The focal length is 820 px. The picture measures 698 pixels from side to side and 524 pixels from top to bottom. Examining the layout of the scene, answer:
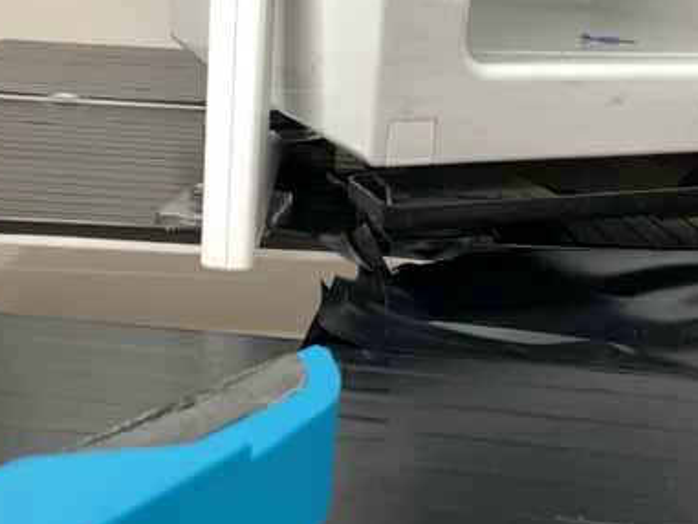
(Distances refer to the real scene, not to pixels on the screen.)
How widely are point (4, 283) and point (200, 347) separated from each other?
0.469ft

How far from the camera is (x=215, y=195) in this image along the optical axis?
0.266 meters

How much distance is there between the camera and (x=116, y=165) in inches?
17.91

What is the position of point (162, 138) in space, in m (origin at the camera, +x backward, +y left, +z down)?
(-0.516, 0.118, -0.078)

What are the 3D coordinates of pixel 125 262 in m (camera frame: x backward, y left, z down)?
(-0.356, 0.097, 0.000)

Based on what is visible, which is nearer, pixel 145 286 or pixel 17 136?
pixel 145 286

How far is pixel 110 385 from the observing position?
0.779ft

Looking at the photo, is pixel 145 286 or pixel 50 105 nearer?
pixel 145 286

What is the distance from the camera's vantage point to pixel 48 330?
266 millimetres

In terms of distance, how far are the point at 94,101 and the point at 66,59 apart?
0.193m

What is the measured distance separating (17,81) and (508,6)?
0.388 meters

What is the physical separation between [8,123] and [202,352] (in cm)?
34.8

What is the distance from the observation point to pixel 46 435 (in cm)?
21.4

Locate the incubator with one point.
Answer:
(363, 17)

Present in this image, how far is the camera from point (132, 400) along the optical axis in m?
0.232

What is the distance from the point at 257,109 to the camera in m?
0.262

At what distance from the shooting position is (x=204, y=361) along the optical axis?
253 millimetres
